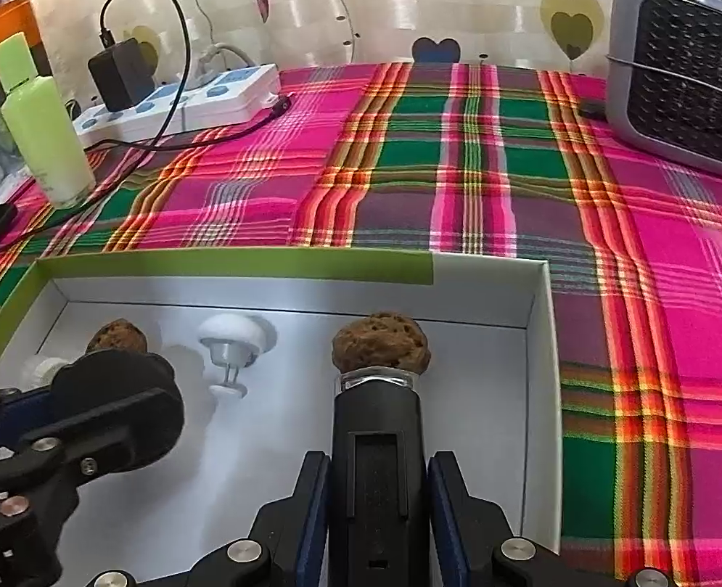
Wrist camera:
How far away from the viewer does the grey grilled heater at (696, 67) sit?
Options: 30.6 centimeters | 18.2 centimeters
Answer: 18.2 centimeters
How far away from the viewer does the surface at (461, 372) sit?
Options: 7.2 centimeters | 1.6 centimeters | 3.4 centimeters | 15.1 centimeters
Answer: 15.1 centimeters
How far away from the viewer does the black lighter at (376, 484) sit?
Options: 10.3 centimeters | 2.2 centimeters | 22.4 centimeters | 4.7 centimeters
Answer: 10.3 centimeters
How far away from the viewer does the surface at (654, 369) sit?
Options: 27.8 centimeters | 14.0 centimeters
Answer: 14.0 centimeters
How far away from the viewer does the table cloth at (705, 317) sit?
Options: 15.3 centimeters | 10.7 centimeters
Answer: 15.3 centimeters
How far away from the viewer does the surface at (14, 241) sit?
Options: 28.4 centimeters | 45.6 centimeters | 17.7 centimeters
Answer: 28.4 centimeters
